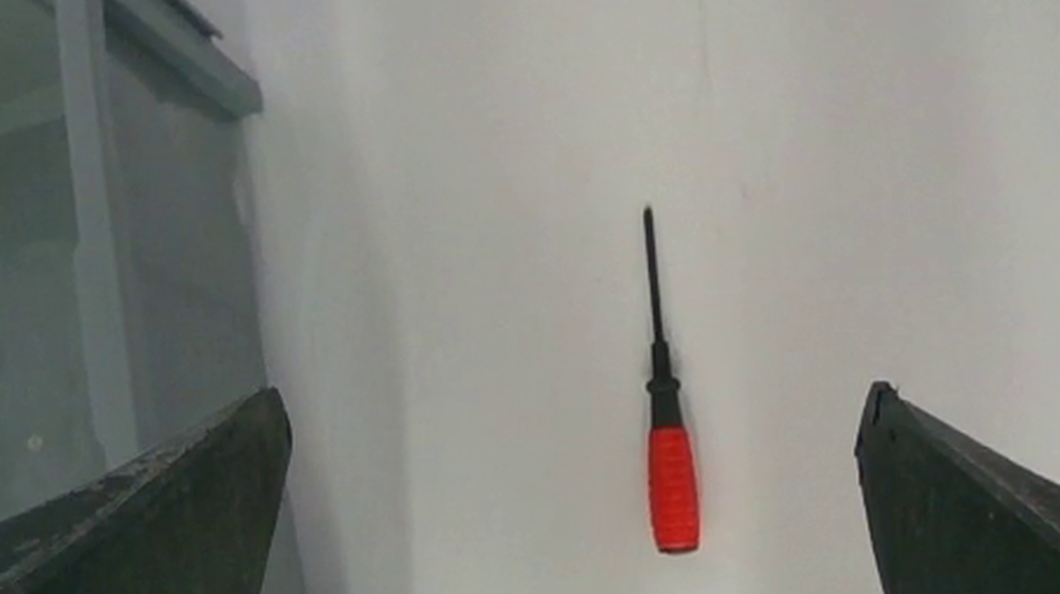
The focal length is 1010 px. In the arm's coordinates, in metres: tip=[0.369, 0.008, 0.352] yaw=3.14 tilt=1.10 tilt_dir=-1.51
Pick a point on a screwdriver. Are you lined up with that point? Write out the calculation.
Screwdriver: at (670, 445)
Where the gripper would land if lowered straight down: (666, 473)
Error right in the picture ≈ 0.003 m
Error up in the picture ≈ 0.013 m
Picture right, in the arm's axes = (cos(yaw), sin(yaw)) = (cos(3.14), sin(3.14)) = (-1.000, 0.002)
Picture up, in the arm's axes = (-sin(yaw), cos(yaw)) = (-0.002, -1.000)
Move = error right × picture right + error up × picture up = 0.003 × (-1.000, 0.002) + 0.013 × (-0.002, -1.000) = (-0.003, -0.013) m
New position = tip + move = (0.369, 0.008) + (-0.003, -0.013) = (0.366, -0.005) m
Length of the move = √((-0.003)² + (-0.013)²) = 0.013 m
Lined up (within 0.02 m)? 0.013 < 0.02, so yes
